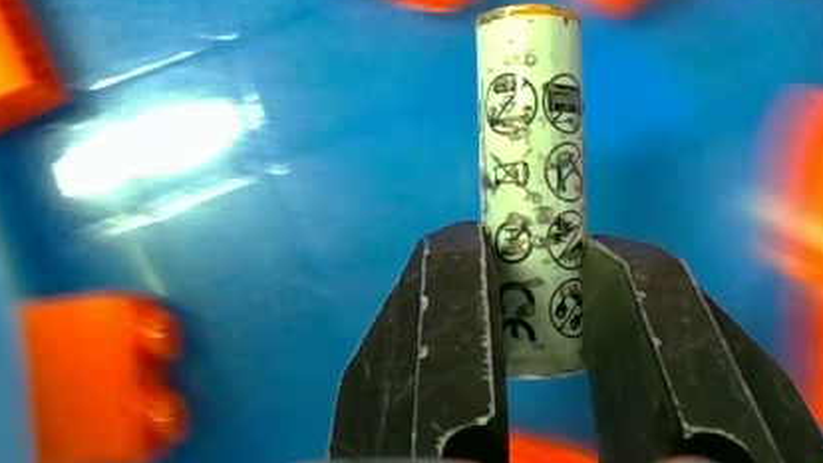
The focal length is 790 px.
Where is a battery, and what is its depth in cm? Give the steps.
Pixel: (529, 42)
Edges: (528, 4), (538, 376)
Apparent size = √((538 - 528)² + (376 - 4)²) = 372 px
Actual size ≈ 5.2 cm
Distance from the camera = focal length × actual size / apparent size = 790 × 5.2 / 372 = 11.0 cm
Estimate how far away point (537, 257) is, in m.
0.105
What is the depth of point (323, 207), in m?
0.144
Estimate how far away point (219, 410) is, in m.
0.140
